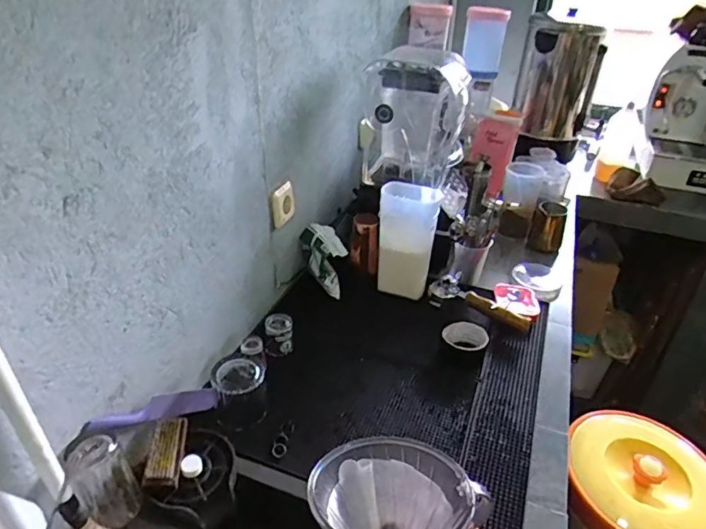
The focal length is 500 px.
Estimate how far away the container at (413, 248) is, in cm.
108.9
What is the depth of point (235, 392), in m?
0.762
